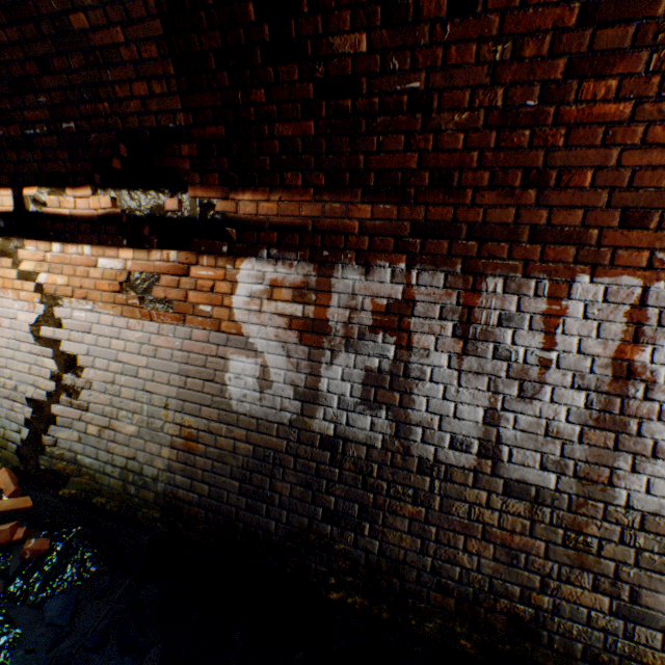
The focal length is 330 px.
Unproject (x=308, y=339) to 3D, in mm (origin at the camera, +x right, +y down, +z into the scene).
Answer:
(-162, 45, 2209)

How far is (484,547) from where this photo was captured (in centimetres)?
187

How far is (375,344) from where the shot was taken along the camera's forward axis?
207 cm

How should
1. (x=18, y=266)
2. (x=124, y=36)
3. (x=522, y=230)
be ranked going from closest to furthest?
(x=522, y=230)
(x=124, y=36)
(x=18, y=266)

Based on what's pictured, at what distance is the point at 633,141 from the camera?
156 cm

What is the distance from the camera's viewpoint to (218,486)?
2398 millimetres

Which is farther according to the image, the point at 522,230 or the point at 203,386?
the point at 203,386

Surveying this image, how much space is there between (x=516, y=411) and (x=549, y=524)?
61 cm

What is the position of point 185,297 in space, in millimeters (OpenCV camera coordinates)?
(-1102, -261, 2492)

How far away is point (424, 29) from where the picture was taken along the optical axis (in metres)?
1.63

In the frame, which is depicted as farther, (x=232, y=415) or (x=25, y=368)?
(x=25, y=368)

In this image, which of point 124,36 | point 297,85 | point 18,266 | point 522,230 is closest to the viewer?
point 522,230

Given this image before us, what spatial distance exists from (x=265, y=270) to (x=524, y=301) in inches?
63.1

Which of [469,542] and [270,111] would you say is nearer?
[469,542]

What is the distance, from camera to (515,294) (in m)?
1.83

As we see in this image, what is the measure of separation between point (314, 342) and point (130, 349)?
1.57m

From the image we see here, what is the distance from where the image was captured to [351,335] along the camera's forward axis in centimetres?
212

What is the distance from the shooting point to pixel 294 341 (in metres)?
2.24

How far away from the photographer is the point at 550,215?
1.74 metres

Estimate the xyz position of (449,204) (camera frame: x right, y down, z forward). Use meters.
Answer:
(0.66, -0.73, 1.88)

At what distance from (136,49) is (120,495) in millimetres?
3184

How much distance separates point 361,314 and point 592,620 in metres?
2.02

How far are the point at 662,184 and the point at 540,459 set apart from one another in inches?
58.1
